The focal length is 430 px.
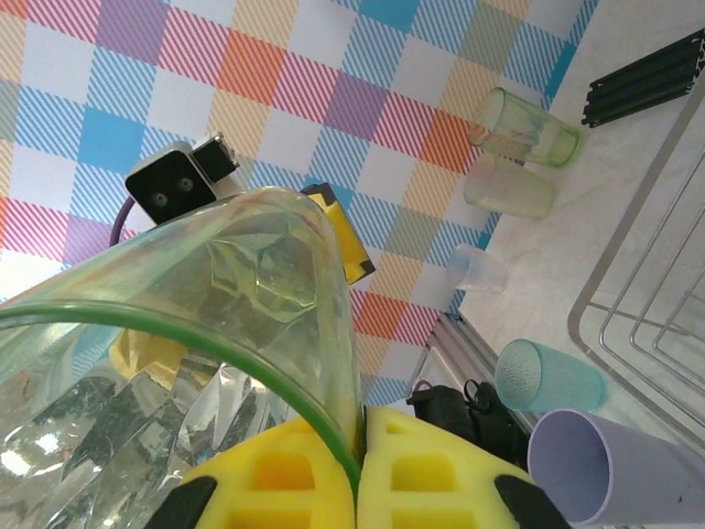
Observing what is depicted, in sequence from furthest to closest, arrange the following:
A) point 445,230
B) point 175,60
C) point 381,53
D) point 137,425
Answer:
point 445,230, point 381,53, point 175,60, point 137,425

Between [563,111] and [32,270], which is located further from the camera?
[32,270]

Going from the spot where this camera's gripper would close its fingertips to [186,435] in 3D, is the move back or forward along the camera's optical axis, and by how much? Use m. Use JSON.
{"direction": "forward", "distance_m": 0.037}

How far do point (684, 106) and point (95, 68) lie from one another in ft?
2.49

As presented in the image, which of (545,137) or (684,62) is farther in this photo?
(545,137)

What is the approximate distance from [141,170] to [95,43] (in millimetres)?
516

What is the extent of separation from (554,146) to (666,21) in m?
0.18

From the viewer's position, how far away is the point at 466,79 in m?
0.72

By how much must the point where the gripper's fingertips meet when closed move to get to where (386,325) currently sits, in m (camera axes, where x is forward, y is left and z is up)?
(0.762, -0.075, -0.082)

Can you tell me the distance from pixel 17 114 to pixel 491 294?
2.562 ft

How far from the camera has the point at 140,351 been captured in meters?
0.13

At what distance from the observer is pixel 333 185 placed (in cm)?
74.3

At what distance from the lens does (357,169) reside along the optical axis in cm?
73.9

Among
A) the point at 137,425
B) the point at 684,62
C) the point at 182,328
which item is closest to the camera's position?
the point at 182,328

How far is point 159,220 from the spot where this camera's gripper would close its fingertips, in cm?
21.8

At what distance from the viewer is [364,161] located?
737 millimetres

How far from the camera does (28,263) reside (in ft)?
2.32

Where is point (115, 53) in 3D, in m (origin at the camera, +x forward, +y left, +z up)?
(0.626, 0.339, 0.311)

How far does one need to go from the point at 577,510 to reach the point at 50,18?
2.785 feet

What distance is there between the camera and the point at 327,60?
67.4 cm

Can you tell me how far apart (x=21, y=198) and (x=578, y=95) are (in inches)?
34.17

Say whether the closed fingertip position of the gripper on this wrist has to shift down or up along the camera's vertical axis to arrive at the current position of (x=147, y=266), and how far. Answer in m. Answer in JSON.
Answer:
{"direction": "up", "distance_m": 0.035}

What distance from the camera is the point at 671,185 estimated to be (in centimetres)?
45.7

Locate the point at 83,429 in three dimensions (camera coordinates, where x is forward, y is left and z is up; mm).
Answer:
(113, 70, -43)

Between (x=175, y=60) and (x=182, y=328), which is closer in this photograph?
(x=182, y=328)

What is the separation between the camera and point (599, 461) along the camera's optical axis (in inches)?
15.04

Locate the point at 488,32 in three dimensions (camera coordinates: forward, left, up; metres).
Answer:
(0.700, -0.230, 0.381)
